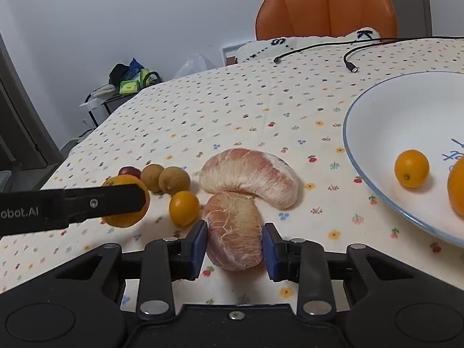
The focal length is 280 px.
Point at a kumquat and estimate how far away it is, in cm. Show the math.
Pixel: (184, 208)
Edge pixels: (169, 215), (199, 203)
Apparent span = √((199 - 169)² + (215 - 203)²) = 32 px
Actual span ≈ 2.4 cm
Distance = focal length × actual span / apparent span = 280 × 2.4 / 32 = 21.0 cm
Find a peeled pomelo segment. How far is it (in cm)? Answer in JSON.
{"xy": [234, 235], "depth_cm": 13.4}
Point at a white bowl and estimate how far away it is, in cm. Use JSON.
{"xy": [415, 109], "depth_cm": 20.5}
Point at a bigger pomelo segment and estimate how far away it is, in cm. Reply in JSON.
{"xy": [249, 176], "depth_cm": 20.4}
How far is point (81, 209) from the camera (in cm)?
11.5
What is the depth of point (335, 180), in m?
0.20
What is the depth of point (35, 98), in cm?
209.3
